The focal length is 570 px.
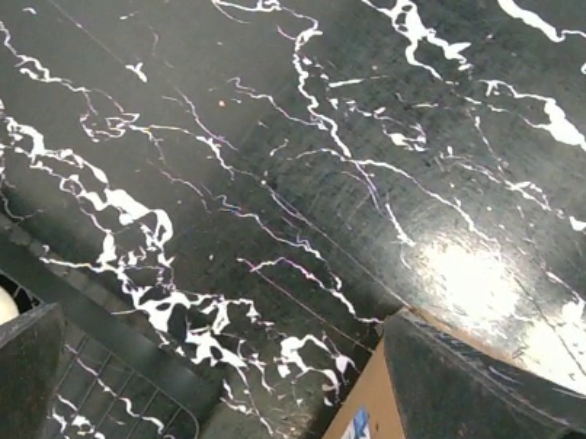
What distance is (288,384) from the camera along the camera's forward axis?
0.33m

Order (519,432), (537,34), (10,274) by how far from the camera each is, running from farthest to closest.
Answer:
(537,34) → (10,274) → (519,432)

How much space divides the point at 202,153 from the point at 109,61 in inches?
3.39

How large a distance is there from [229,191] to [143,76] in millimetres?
91

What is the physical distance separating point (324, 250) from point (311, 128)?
72 millimetres

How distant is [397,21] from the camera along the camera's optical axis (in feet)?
1.10

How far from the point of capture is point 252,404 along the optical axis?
33.3 centimetres

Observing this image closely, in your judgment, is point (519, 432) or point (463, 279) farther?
point (463, 279)

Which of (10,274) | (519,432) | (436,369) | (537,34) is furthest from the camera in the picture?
(537,34)

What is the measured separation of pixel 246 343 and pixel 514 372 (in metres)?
0.24

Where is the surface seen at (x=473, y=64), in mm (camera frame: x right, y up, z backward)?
(99, 85, -329)

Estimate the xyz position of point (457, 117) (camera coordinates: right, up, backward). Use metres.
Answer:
(0.090, 0.056, -0.328)

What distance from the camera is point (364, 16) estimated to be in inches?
13.26

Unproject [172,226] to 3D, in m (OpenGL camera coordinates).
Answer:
(-0.074, -0.004, -0.343)

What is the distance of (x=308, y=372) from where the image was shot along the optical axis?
0.33m

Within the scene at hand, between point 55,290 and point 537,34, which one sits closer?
point 55,290

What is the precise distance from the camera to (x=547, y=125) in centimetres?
32.3

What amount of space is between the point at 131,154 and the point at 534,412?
0.996 ft

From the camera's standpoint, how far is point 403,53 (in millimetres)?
333

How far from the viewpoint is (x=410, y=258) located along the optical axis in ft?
1.07

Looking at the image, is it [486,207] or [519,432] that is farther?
[486,207]

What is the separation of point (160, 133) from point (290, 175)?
0.09m

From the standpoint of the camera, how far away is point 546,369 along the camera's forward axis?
0.32 metres
